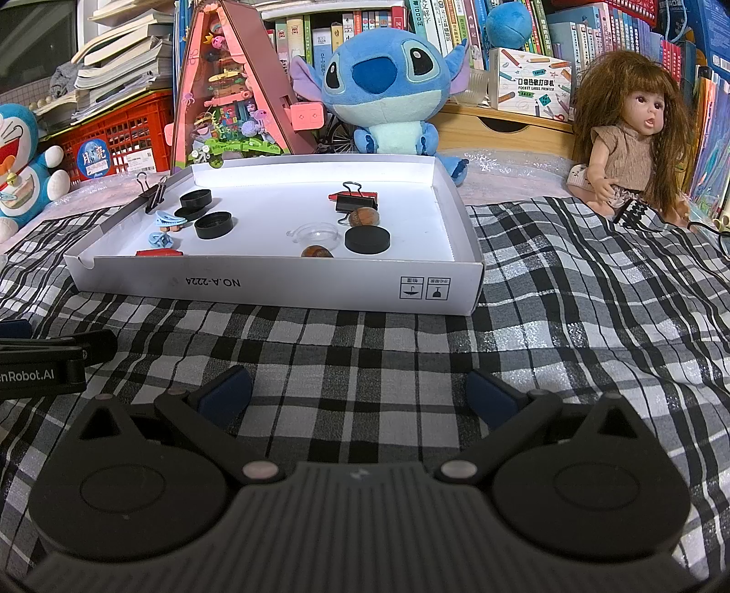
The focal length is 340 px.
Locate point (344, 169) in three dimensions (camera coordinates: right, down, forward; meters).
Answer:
(-0.019, -0.129, 0.347)

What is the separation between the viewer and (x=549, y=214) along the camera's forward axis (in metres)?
0.263

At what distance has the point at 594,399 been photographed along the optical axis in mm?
123

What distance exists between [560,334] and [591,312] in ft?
0.127

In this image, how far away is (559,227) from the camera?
0.246 meters

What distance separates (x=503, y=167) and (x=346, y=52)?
245mm

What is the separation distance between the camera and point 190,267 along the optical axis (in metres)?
0.178

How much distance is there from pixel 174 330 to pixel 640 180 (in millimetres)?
510

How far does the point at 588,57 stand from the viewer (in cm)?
32.0

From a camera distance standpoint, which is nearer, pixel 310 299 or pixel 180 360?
pixel 180 360

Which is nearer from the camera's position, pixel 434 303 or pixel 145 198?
pixel 434 303

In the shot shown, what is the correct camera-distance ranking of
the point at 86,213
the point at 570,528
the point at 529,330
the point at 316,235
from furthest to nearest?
the point at 86,213 → the point at 316,235 → the point at 529,330 → the point at 570,528

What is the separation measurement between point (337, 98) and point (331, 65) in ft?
0.137

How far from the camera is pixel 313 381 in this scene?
5.81 inches

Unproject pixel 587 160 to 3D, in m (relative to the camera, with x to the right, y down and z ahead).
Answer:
(0.307, -0.178, 0.363)

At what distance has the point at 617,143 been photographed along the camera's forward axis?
30.1cm

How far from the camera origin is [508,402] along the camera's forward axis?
94 millimetres

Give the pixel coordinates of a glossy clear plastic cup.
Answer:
(316,234)
